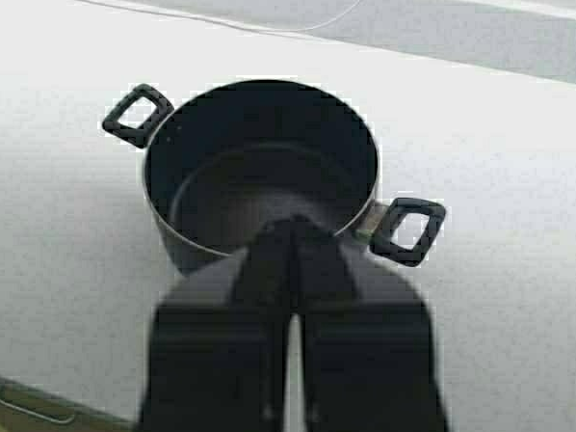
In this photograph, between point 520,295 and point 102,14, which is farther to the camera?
point 102,14

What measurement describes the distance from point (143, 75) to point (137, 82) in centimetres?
1.3

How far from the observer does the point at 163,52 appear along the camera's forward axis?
0.79m

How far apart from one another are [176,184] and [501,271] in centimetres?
32.6

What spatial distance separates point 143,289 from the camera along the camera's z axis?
591 millimetres

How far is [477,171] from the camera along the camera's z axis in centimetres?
66.2

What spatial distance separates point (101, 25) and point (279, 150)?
35.6 cm

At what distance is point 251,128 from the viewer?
2.028ft

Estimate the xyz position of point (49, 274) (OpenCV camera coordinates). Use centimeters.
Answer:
(-22.9, 5.6, 60.5)

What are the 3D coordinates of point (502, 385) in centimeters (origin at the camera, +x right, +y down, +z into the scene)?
(18.4, 14.6, 52.4)

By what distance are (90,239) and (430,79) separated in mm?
434

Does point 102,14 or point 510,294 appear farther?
point 102,14

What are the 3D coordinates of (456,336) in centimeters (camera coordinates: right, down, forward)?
(15.1, 10.8, 55.2)

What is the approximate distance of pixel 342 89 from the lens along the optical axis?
74.0 cm

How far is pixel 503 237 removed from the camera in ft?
2.00

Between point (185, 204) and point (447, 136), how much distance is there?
30.4 centimetres

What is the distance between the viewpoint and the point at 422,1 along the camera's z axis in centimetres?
67.8

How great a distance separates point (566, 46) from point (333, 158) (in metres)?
0.29

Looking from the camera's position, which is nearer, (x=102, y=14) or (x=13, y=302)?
(x=13, y=302)

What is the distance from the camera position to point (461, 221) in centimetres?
62.4

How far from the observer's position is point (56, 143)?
0.70m
